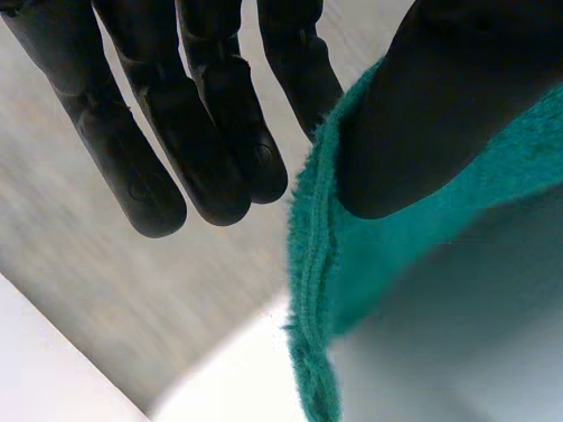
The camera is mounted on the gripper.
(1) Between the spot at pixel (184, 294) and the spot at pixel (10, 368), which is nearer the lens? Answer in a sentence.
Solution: That would be the spot at pixel (10, 368).
